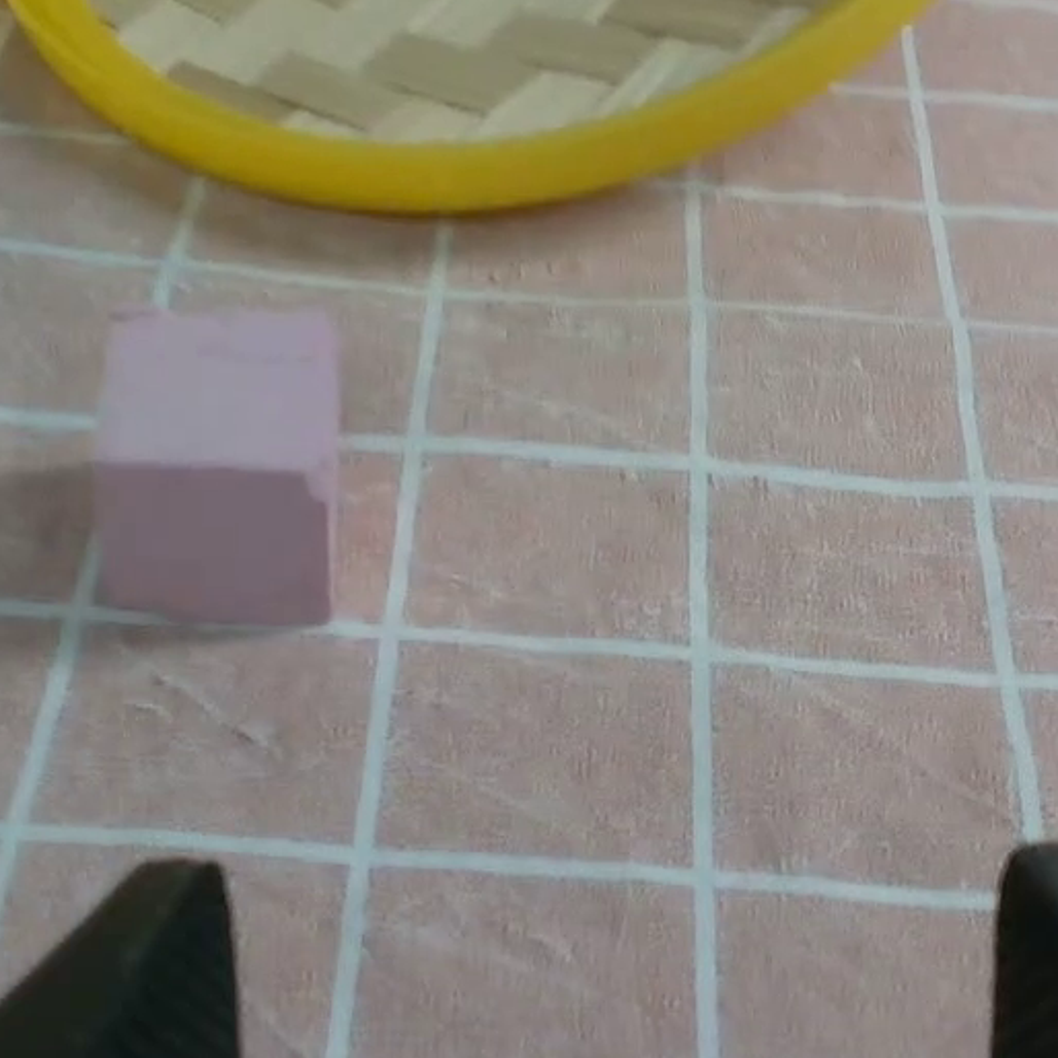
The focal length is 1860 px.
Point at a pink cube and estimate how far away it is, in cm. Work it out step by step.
Pixel: (219, 408)
Edge pixels: (215, 622), (219, 313)
Size in the image = √((219 − 215)² + (622 − 313)²) = 309 px
Physical size ≈ 4.7 cm
Depth = focal length × physical size ÷ size in the image = 1860 × 4.7 ÷ 309 = 28.3 cm
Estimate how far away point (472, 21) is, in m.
0.38
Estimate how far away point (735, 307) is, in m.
0.34
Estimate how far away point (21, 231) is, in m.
0.34
